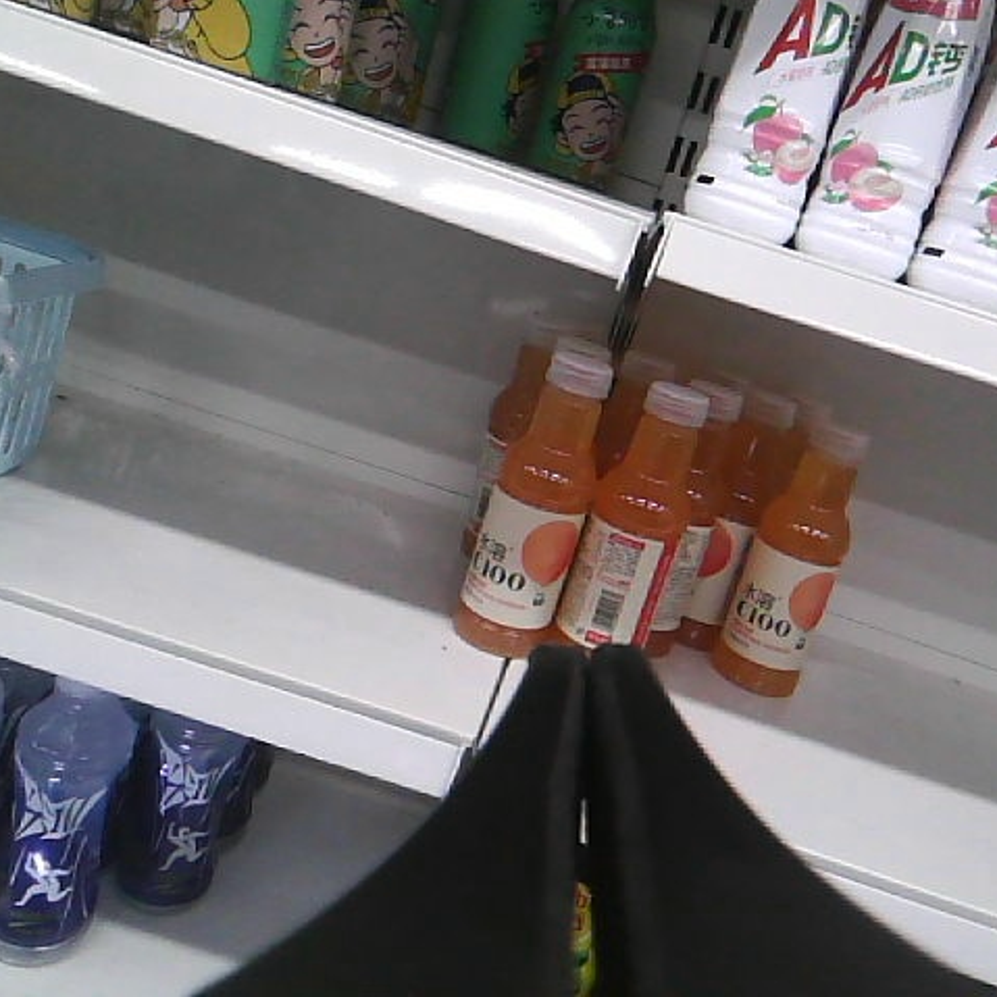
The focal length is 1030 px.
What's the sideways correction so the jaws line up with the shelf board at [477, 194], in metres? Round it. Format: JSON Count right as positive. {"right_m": -0.05}
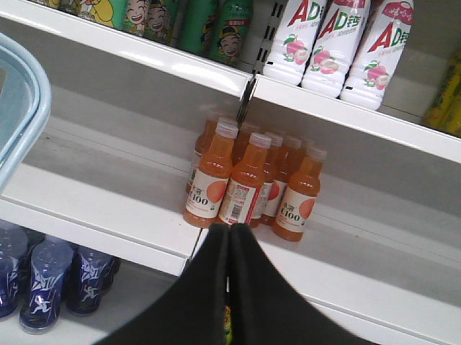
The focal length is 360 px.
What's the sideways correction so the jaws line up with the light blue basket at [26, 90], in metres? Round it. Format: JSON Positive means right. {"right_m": -0.15}
